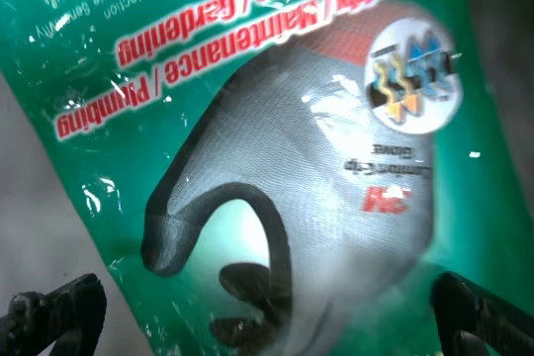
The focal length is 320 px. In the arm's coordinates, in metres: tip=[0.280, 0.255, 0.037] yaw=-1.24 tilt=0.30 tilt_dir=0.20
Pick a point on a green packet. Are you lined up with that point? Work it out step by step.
Green packet: pixel (268, 130)
Going straight down, the gripper lands at: (267, 288)
Gap right in the image ≈ 0.000 m
Gap up in the image ≈ 0.047 m
Image right, in the arm's axes = (cos(yaw), sin(yaw)) = (cos(-1.24), sin(-1.24)) = (0.325, -0.946)
Image up, in the arm's axes = (-sin(yaw), cos(yaw)) = (0.946, 0.325)
Move = gap right × image right + gap up × image up = 0.000 × (0.325, -0.946) + 0.047 × (0.946, 0.325) = (0.044, 0.015) m
Target = tip + move = (0.280, 0.255) + (0.044, 0.015) = (0.324, 0.270) m
Distance to move = √(0.044² + 0.015²) = 0.046 m
Lined up (within 0.02 m)? 0.046 ≥ 0.02, so no
